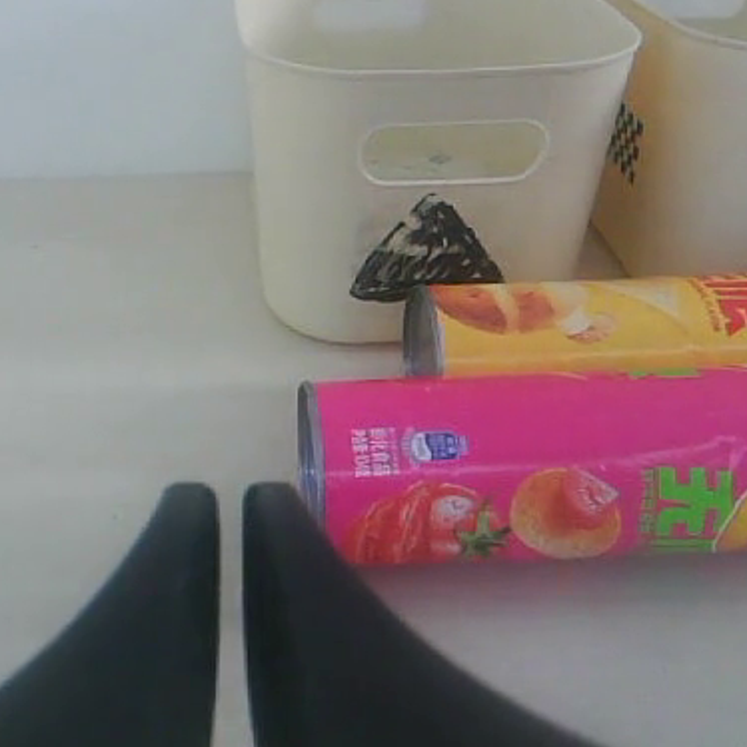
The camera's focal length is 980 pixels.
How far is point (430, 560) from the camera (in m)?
0.350
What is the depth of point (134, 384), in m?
0.482
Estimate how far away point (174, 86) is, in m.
0.669
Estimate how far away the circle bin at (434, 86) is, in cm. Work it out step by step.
True size ≈ 15.9 cm
Edge pixels: (255, 152), (611, 125)
Size in pixels = sqrt((611 - 255)^2 + (152 - 125)^2) = 357 px
Distance from the camera = focal length * true size / size in pixels = 980 * 15.9 / 357 = 43.6 cm
